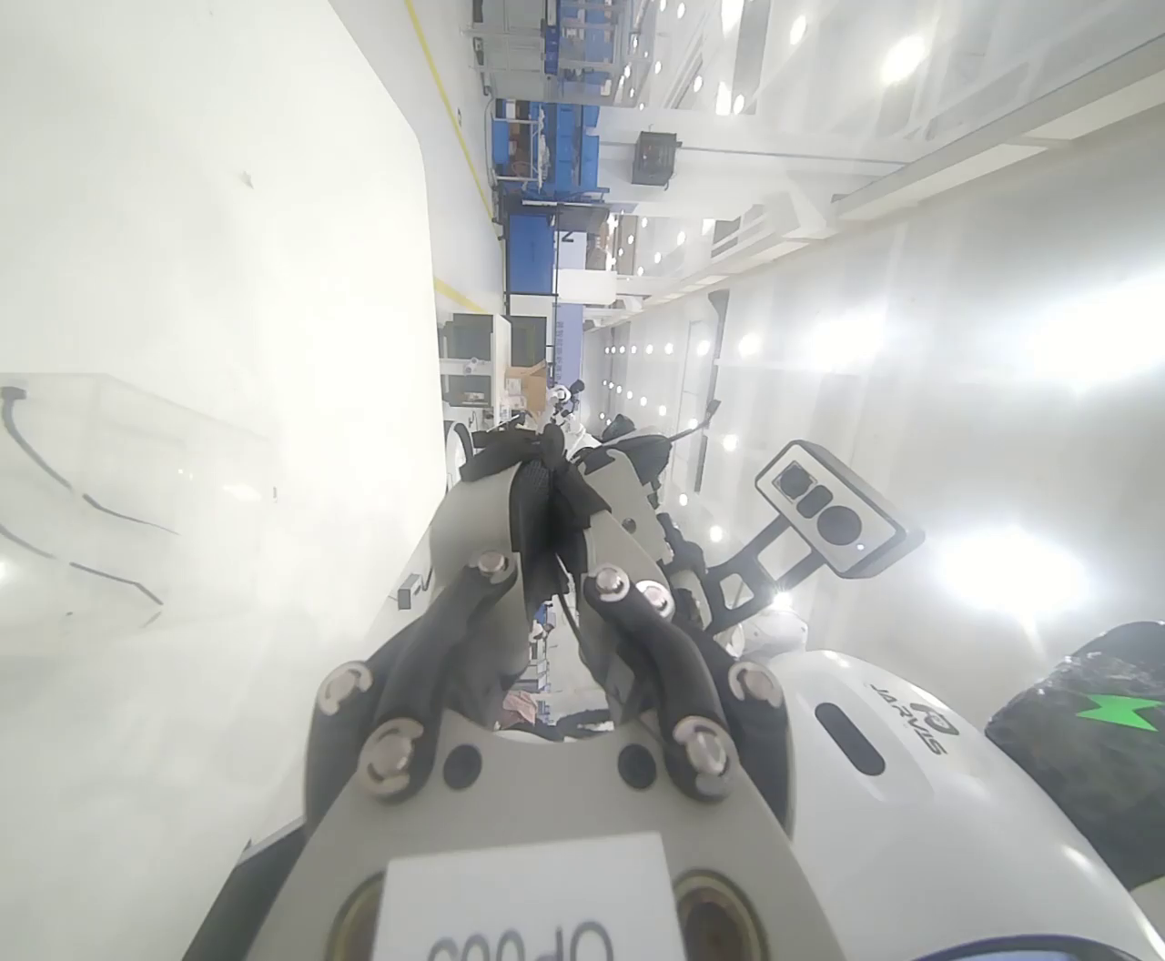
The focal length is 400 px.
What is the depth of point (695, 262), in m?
6.17
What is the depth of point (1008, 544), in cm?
316.9
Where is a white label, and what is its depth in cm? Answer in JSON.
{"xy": [601, 899], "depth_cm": 4.9}
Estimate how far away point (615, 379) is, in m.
6.90
